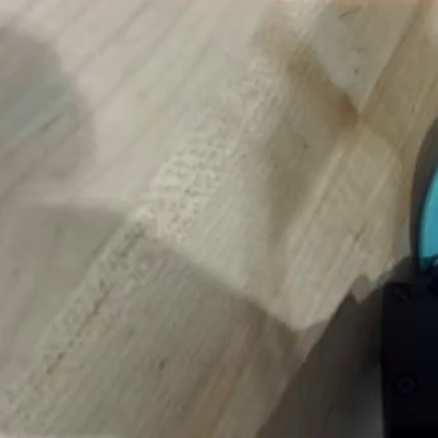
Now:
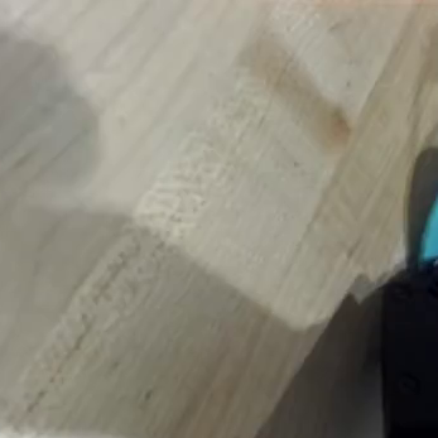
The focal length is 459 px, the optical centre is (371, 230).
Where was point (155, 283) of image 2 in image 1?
[171, 254]
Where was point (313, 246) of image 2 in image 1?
[321, 228]
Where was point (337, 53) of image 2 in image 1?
[346, 39]
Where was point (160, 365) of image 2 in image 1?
[174, 336]
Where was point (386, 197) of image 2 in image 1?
[392, 184]
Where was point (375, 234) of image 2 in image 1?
[380, 219]
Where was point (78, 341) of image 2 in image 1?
[96, 307]
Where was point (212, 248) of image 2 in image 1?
[225, 223]
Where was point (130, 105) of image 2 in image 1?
[149, 78]
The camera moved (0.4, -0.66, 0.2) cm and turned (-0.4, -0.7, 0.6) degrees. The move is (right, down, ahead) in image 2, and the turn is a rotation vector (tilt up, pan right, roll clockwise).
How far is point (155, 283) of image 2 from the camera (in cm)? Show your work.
Match in image 1: (171, 254)
Lens distortion: small
Without the rotation = (171, 254) rotated by (0.4, 0.7, -0.6) degrees = (178, 253)
Disparity in y = 253 - 283 = -30 px
Pixels from centre = 253 - 230 = 23 px
Depth = (focal length × move down - pixels from centre × move ahead) / disparity = (459 × (-0.66) - 23 × 0.2) / (-30) = (-302.94 - 4.6) / (-30) = -307.54 / (-30) = 10.3 cm
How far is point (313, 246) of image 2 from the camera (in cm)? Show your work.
Match in image 1: (321, 228)
Lens distortion: small
Without the rotation = (321, 228) rotated by (0.4, 0.7, -0.6) degrees = (327, 225)
Disparity in y = 225 - 246 = -21 px
Pixels from centre = 225 - 230 = -5 px
Depth = (focal length × move down - pixels from centre × move ahead) / disparity = (459 × (-0.66) - (-5) × 0.2) / (-21) = (-302.94 - (-1)) / (-21) = -301.94 / (-21) = 14.4 cm
